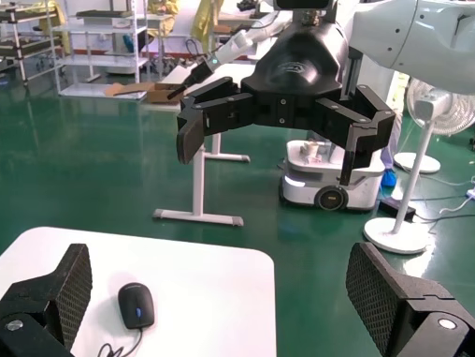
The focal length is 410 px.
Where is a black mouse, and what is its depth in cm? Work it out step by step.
Location: (136, 304)
Edge pixels: (130, 283), (142, 328)
Apparent size = √((142 - 130)² + (328 - 283)²) = 47 px
True size ≈ 7.6 cm
Distance = focal length × true size / apparent size = 410 × 7.6 / 47 = 66.3 cm
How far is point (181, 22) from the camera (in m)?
3.923
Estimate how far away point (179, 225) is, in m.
1.845
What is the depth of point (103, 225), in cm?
197.0
